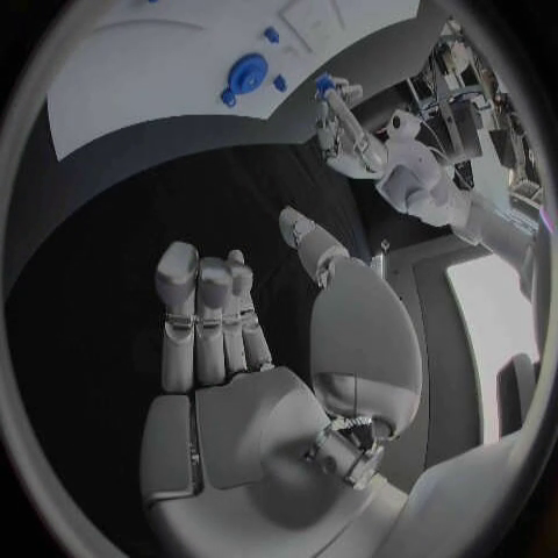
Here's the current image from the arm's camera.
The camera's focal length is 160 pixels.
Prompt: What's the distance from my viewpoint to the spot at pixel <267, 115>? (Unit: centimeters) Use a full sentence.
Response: The spot at pixel <267, 115> appears at a camera distance of 30.2 centimetres.

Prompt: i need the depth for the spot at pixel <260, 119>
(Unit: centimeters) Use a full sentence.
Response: From where the picture was taken, the spot at pixel <260, 119> is about 30.7 centimetres away.

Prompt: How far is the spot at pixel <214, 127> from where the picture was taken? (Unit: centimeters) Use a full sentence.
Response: From where the picture was taken, the spot at pixel <214, 127> is about 24.2 centimetres away.

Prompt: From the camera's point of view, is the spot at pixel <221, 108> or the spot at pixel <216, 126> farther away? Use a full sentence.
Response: Comparing the spot at pixel <216, 126> with the spot at pixel <221, 108>, the object at greater depth is the spot at pixel <216, 126>.

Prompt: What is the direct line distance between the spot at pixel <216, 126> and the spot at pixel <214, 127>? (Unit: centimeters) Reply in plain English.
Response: Straight-line distance, the spot at pixel <216, 126> to the spot at pixel <214, 127>: 0.5 centimetres.

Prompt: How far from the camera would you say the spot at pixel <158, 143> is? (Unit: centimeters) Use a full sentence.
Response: Looking through the camera, the spot at pixel <158, 143> is about 18.0 centimetres away.

